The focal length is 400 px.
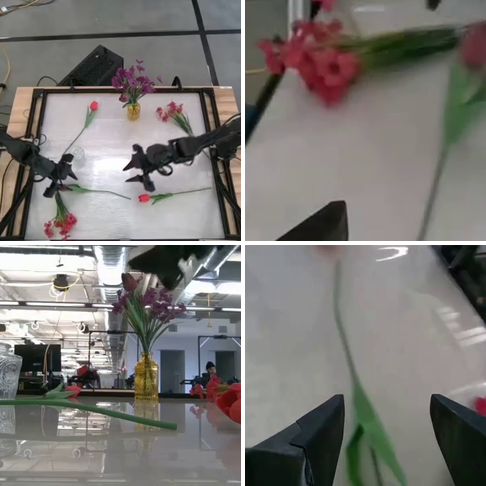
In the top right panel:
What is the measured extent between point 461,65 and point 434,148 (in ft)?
0.340

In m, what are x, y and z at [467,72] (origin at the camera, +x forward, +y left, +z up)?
(0.391, -0.101, 0.046)

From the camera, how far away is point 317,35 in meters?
0.470

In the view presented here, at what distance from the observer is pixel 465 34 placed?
1.375 feet

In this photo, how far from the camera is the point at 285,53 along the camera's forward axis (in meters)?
0.406

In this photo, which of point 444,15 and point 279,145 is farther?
point 444,15

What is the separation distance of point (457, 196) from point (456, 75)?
0.137 m

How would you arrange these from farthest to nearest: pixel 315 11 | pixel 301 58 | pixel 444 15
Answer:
pixel 315 11
pixel 444 15
pixel 301 58

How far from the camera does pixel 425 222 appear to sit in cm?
30.0

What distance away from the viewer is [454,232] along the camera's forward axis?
11.39 inches

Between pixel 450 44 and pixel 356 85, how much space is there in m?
0.111

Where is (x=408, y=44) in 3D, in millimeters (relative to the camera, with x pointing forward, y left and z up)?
(418, -45, 78)

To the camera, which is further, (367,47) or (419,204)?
(367,47)

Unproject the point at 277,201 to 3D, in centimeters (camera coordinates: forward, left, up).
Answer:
(34.9, 7.6, -7.1)

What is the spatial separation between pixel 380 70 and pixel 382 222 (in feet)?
0.595

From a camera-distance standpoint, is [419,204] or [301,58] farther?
[301,58]

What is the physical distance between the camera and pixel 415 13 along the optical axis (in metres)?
0.485

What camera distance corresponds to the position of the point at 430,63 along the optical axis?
0.420m

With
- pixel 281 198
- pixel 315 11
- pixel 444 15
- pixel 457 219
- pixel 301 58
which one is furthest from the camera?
pixel 315 11

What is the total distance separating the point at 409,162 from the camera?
343 mm

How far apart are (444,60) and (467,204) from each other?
172 mm

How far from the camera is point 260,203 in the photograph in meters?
0.352

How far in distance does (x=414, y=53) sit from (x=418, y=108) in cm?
7.6
